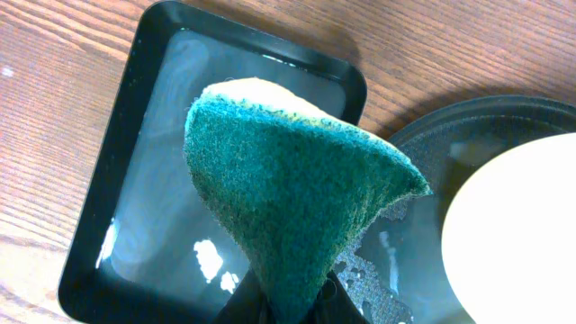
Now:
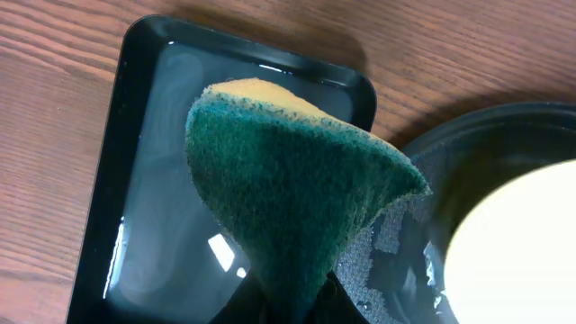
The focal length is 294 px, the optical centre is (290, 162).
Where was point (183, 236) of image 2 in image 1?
[178, 211]
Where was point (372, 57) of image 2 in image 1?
[365, 55]
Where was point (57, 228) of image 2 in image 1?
[57, 196]
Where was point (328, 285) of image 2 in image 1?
on the gripper
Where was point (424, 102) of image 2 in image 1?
[411, 100]
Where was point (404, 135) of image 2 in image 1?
[390, 128]
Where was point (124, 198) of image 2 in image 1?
[125, 171]
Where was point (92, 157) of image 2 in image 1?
[98, 131]
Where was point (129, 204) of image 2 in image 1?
[129, 178]
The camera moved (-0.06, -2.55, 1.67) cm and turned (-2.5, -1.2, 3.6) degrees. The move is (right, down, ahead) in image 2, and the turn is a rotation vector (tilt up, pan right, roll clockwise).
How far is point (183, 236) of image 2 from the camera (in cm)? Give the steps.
In image 1: (178, 211)
Lens distortion: small
With the camera's turn undone = (178, 211) rotated by (2.5, 1.2, -3.6) degrees = (189, 204)
Parallax in y = 204 - 236 = -32 px
Pixels from centre = 204 - 162 = 42 px
Depth = (focal length * move down - pixels from centre * move ahead) / parallax = (294 * (-2.55) - 42 * 1.67) / (-32) = (-749.7 - 70.14) / (-32) = -819.84 / (-32) = 25.6 cm
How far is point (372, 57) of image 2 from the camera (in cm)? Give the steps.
In image 1: (365, 55)
Lens distortion: small
With the camera's turn undone = (365, 55) rotated by (2.5, 1.2, -3.6) degrees = (366, 35)
Parallax in y = 35 - 57 = -22 px
Pixels from centre = 35 - 162 = -127 px
Depth = (focal length * move down - pixels from centre * move ahead) / parallax = (294 * (-2.55) - (-127) * 1.67) / (-22) = (-749.7 - (-212.09)) / (-22) = -537.61 / (-22) = 24.4 cm
